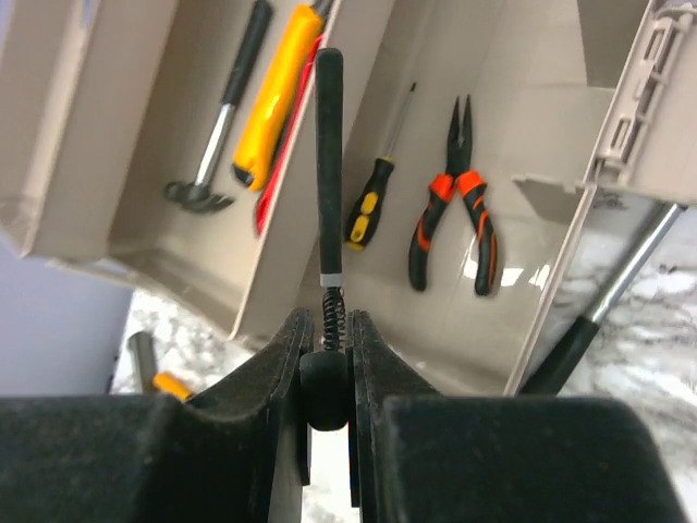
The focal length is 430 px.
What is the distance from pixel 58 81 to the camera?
1.195ft

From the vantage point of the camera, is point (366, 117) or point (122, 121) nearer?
point (122, 121)

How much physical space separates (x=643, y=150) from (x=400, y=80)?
235 millimetres

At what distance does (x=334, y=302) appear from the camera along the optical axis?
135 millimetres

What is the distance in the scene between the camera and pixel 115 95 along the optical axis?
10.51 inches

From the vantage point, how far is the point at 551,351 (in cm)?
29.3

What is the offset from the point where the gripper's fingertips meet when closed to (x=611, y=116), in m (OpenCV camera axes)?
(0.129, -0.090, 0.051)

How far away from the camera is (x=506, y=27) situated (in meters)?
0.342

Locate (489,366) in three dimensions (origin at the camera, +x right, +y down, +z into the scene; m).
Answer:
(0.102, 0.076, 0.316)

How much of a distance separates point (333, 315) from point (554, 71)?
0.293 metres

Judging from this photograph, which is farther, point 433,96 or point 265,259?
point 433,96

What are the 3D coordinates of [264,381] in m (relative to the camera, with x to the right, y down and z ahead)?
(-0.017, 0.023, 0.084)

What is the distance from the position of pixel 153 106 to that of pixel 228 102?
55 mm

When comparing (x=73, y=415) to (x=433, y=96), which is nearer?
(x=73, y=415)

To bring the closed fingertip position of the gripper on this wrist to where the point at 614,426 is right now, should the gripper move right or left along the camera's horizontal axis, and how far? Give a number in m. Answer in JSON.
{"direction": "right", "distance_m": 0.026}

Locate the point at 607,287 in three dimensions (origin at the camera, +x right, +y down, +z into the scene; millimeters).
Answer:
(170, 15, 283)

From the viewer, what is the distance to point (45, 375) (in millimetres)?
589

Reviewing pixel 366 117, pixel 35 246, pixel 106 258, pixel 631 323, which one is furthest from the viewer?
pixel 366 117

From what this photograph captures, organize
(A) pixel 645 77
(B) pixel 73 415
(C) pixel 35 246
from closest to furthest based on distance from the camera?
(B) pixel 73 415 → (A) pixel 645 77 → (C) pixel 35 246

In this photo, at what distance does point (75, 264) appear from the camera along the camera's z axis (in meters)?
0.280

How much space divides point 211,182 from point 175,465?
12.36 inches

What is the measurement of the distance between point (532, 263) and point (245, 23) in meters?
0.279

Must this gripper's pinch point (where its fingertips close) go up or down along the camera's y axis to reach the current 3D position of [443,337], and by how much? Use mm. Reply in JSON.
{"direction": "down", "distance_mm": 38}

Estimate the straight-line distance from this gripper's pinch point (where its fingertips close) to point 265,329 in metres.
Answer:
0.121

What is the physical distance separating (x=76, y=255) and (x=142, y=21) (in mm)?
156

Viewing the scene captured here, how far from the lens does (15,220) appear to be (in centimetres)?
33.1

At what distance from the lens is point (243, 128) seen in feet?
1.038
